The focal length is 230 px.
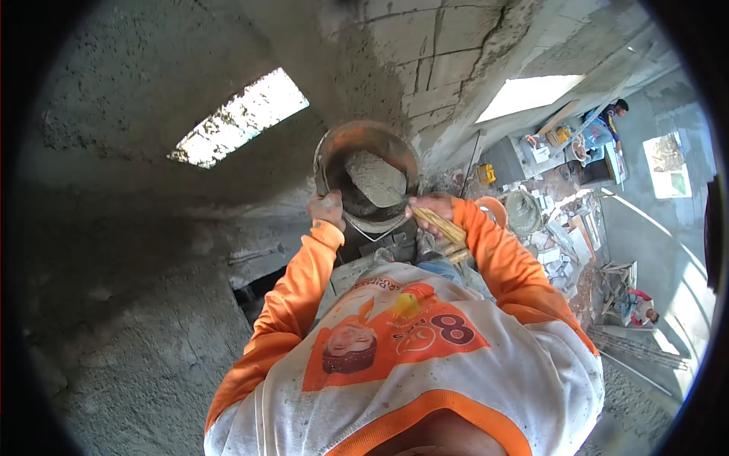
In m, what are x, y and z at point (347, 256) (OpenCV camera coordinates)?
(-0.290, 0.305, 3.287)

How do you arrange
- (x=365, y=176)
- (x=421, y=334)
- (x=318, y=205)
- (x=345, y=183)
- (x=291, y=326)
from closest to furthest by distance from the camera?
(x=421, y=334) → (x=291, y=326) → (x=318, y=205) → (x=365, y=176) → (x=345, y=183)

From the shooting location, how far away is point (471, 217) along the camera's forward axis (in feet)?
1.311

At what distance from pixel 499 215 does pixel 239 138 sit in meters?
1.225

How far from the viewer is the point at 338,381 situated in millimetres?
168

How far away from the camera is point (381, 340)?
8.59 inches

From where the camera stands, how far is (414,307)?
313 mm

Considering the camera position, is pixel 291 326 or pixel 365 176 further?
pixel 365 176

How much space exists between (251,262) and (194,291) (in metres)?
0.546

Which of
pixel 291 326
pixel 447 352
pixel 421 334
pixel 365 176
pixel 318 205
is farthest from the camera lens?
pixel 365 176

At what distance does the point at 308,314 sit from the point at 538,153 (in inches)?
94.15

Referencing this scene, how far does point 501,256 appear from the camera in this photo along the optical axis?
0.350m

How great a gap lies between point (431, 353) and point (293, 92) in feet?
1.900

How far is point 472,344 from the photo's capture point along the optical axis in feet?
0.600

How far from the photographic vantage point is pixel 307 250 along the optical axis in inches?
14.73

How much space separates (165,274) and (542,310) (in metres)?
1.109

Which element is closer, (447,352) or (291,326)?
(447,352)

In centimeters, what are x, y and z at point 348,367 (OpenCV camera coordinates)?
(-1.7, 11.7, 18.1)

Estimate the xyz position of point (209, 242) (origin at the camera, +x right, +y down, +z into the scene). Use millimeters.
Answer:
(-831, 40, 1022)

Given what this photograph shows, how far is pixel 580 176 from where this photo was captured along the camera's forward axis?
245.0 cm

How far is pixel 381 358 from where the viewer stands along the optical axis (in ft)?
0.637

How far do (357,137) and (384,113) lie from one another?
355 millimetres
